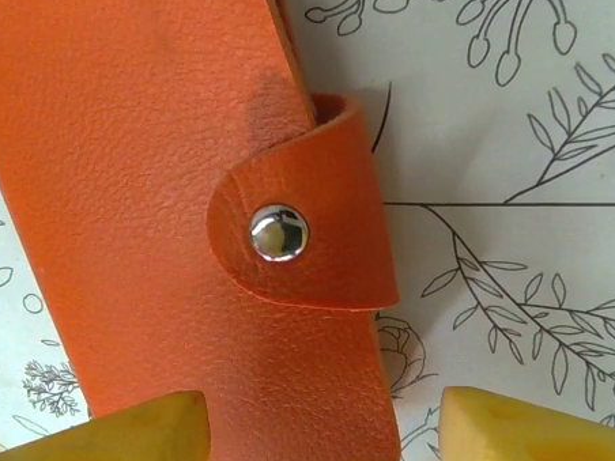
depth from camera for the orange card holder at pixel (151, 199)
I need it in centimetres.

9.4 centimetres

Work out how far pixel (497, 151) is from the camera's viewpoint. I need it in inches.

3.5 inches

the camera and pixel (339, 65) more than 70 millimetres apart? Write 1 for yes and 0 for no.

1

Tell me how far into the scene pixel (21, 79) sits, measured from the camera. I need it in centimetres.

9.5 centimetres

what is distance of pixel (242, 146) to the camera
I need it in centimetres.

8.5 centimetres

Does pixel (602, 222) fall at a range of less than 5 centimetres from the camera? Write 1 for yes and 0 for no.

0

